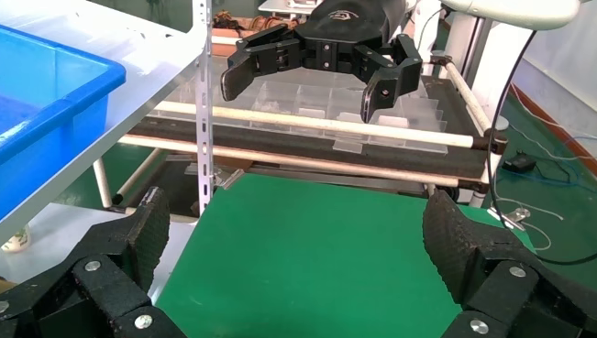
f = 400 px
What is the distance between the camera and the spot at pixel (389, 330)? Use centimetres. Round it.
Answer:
55 centimetres from the camera.
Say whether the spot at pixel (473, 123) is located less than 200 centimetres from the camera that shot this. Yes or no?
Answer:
yes
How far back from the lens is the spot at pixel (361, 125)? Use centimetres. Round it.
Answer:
Roughly 97 centimetres.
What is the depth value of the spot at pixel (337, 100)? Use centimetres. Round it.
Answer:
114 centimetres, roughly.
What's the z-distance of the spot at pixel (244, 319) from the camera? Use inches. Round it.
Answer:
Maybe 21 inches.
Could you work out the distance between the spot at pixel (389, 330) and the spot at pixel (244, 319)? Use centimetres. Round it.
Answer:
About 20 centimetres.
